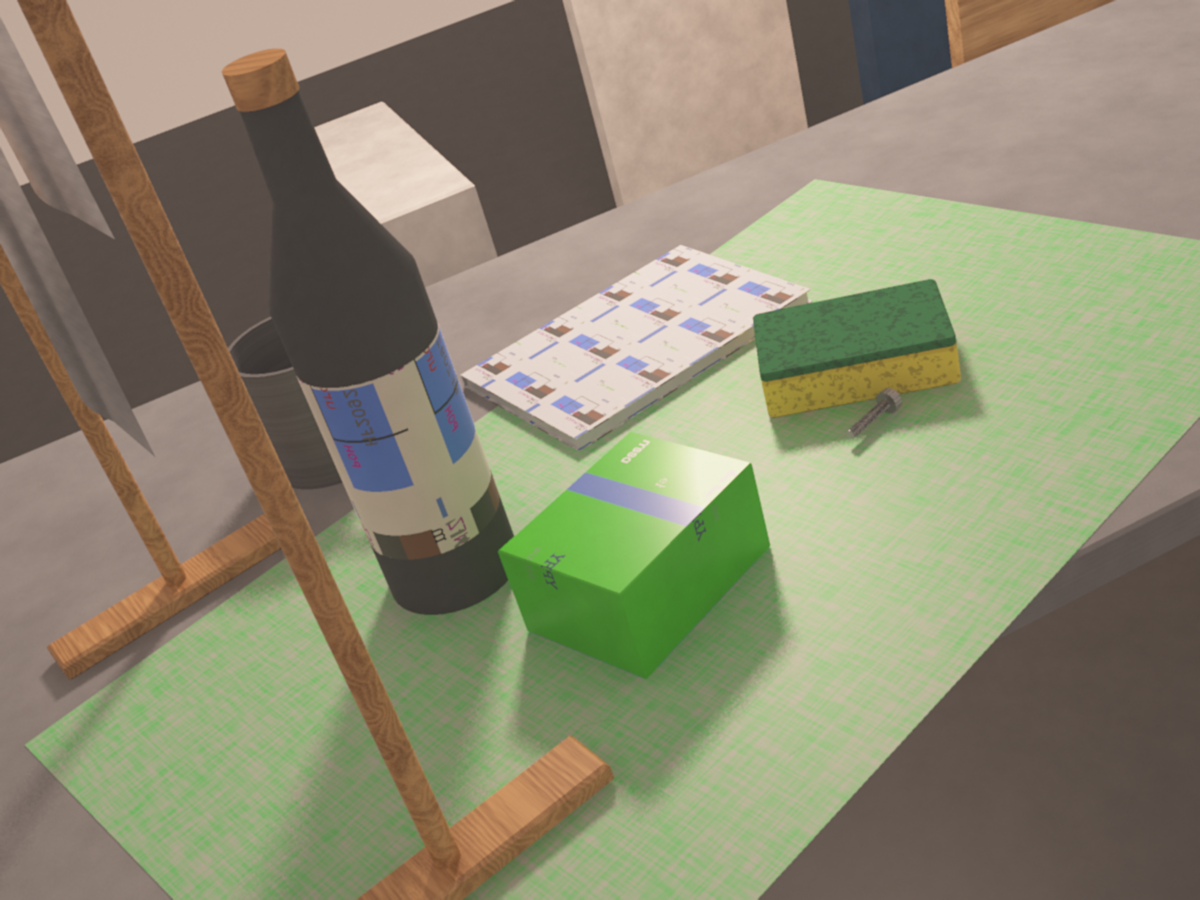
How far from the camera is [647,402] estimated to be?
86.8 cm

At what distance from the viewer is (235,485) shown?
91.6 centimetres

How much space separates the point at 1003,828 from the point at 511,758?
1182 mm

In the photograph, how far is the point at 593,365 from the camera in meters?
0.907

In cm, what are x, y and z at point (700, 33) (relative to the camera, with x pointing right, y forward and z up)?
(19.8, 269.7, 81.9)

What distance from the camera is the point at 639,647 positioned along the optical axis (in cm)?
65.6

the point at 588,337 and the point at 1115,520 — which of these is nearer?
the point at 1115,520

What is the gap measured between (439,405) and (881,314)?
29.1cm

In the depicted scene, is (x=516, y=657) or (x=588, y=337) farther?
(x=588, y=337)

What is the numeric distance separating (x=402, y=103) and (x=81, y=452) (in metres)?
3.699

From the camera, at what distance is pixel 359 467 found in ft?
2.286

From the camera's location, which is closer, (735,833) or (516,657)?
(735,833)

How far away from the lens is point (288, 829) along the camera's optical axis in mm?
644

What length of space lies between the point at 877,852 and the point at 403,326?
4.033ft

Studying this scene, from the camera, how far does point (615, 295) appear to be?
3.219 feet

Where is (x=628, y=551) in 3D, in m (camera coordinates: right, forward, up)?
(0.014, 0.660, -0.049)

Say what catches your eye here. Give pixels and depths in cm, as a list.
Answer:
- bottle (371,362): 66.0 cm
- box (637,551): 65.9 cm

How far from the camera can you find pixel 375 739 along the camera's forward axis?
0.543 m
